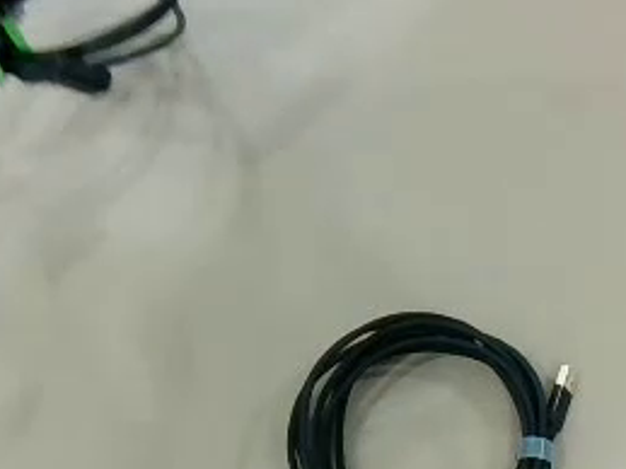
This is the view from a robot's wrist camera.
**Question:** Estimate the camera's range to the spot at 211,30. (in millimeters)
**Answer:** 633 mm.

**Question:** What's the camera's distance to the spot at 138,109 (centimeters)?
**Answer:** 60.0 cm.

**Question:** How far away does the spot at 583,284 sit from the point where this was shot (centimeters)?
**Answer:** 47.9 cm.

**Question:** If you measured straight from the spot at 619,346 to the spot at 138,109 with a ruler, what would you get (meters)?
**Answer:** 0.355 m.

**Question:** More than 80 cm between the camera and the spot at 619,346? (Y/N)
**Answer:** N.

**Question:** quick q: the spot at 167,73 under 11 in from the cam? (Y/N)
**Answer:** N.

